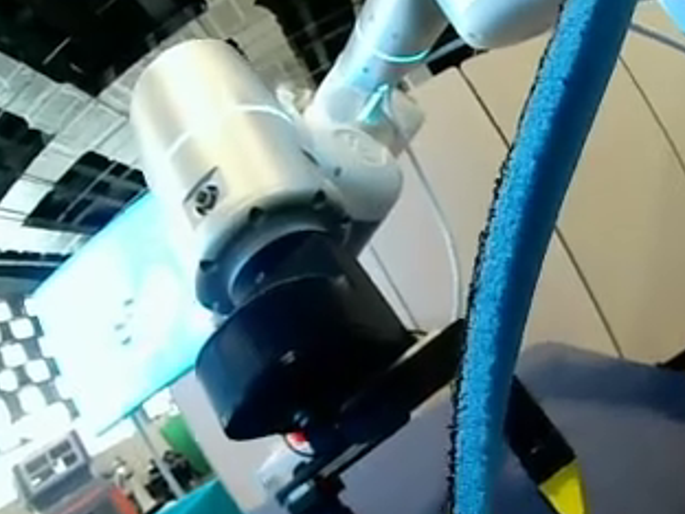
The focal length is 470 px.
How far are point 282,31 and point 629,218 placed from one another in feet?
14.794

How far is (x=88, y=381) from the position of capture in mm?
1566

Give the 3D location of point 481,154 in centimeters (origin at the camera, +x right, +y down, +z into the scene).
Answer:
(63.8, -50.4, 212.6)

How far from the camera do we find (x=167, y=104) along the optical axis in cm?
26.7

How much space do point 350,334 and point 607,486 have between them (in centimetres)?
30.4

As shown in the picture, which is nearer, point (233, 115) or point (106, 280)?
point (233, 115)

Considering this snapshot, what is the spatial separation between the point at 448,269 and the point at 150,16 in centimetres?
398.7

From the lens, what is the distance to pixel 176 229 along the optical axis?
238mm

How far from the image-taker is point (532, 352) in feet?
2.989

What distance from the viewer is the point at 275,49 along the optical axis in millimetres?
5196

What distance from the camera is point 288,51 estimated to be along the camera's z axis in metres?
5.315

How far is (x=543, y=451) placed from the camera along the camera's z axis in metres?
0.162

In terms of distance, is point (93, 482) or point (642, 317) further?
point (93, 482)

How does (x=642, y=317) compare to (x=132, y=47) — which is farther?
(x=132, y=47)

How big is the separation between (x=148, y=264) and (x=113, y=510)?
82.56 inches

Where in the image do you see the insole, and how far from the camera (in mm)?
(532,139), 62 mm

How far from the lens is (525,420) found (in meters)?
0.171

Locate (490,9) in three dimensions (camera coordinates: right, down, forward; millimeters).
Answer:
(98, -198, 314)
